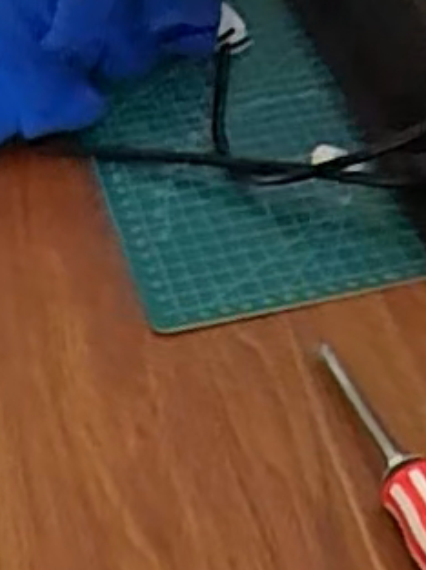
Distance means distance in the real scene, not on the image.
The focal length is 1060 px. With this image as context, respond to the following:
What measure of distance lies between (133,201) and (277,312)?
0.104 meters

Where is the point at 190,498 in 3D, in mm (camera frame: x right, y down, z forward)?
(-9, 83, 409)

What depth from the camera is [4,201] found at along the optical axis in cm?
54.6

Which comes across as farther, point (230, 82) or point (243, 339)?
point (230, 82)

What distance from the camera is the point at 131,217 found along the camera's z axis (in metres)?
0.528

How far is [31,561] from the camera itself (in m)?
0.390

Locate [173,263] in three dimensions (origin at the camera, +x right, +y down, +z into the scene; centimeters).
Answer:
(-1.9, -1.0, 50.8)

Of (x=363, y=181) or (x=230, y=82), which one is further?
(x=230, y=82)

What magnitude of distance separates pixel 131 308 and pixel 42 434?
0.265 ft

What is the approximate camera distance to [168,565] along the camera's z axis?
0.390 m

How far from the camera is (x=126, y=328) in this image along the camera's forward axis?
479 mm

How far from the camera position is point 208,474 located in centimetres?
41.7

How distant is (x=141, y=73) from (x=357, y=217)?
0.159 metres

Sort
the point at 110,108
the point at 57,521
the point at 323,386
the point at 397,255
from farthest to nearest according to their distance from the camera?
the point at 110,108, the point at 397,255, the point at 323,386, the point at 57,521

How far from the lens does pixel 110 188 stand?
1.792 ft

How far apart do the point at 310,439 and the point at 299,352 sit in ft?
0.157

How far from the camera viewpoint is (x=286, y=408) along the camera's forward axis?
0.440m

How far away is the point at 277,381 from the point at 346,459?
4.8 centimetres

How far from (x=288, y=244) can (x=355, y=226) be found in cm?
3.5

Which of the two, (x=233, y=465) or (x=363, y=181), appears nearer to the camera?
(x=233, y=465)

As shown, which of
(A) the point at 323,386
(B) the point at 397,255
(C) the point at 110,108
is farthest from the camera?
(C) the point at 110,108

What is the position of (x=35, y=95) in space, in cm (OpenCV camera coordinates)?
(-9.7, -10.3, 57.6)

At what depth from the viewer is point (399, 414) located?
44.5 cm
